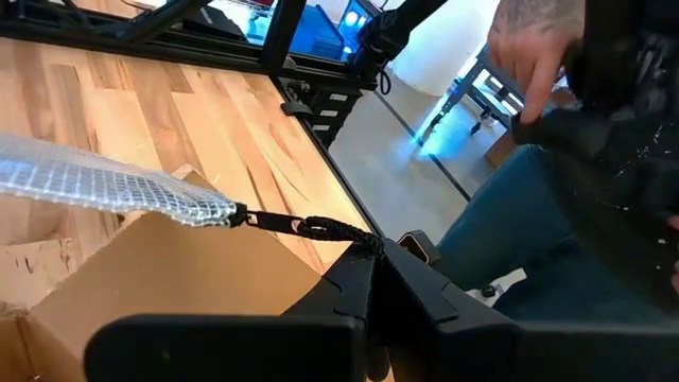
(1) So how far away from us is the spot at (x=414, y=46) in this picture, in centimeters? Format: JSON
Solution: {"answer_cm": 302.5}
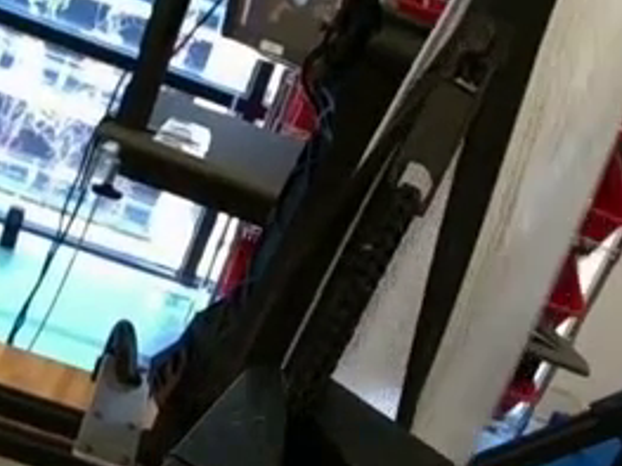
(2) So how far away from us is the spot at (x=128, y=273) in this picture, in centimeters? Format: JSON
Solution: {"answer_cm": 319.3}
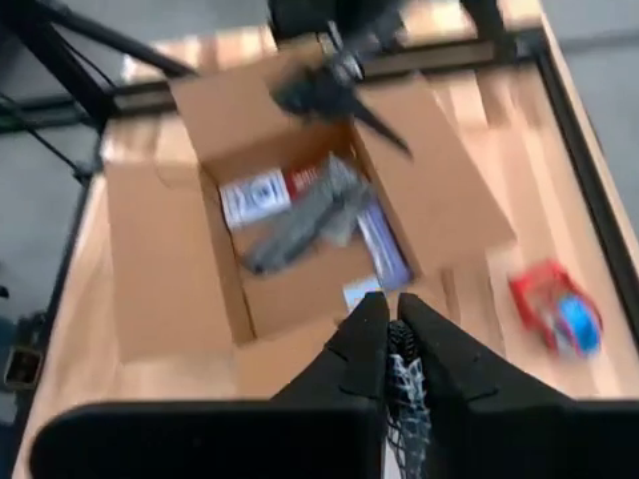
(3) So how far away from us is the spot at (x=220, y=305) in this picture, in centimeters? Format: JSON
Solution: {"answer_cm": 46.9}
